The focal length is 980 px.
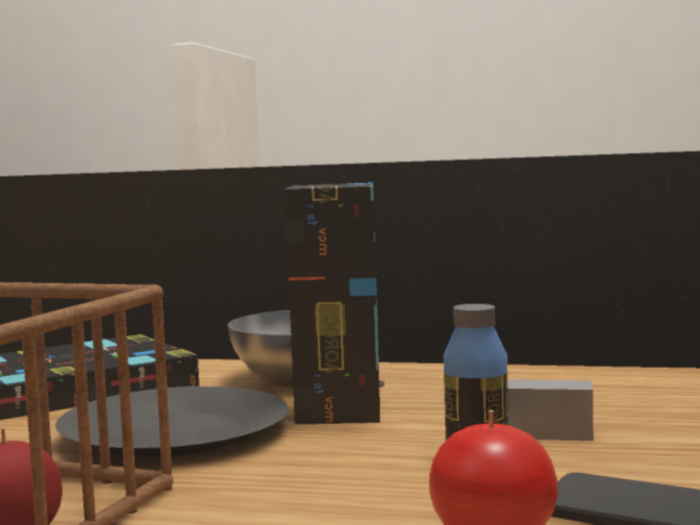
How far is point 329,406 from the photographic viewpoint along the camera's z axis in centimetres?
85.5

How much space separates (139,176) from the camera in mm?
1526

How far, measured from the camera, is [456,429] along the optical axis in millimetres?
719

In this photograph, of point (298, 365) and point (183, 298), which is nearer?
point (298, 365)

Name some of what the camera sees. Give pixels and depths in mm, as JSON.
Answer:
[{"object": "bottle", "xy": [474, 371], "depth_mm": 707}, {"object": "plate", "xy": [185, 418], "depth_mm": 875}, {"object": "box", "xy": [333, 303], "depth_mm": 845}]

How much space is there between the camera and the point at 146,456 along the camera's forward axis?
777mm

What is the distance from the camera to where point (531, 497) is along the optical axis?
55.4 centimetres

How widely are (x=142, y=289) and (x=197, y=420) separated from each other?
236mm

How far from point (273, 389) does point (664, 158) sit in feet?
2.214

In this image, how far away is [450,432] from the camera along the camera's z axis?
2.377 ft

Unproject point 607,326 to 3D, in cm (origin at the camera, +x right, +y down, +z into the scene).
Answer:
(36.3, 9.0, 139.1)

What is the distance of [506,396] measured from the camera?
2.372 feet

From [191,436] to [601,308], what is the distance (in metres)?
0.758

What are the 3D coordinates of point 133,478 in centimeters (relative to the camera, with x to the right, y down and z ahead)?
(-14.5, 14.5, 65.1)

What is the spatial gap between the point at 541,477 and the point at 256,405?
1.218 feet

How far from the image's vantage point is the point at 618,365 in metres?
1.394
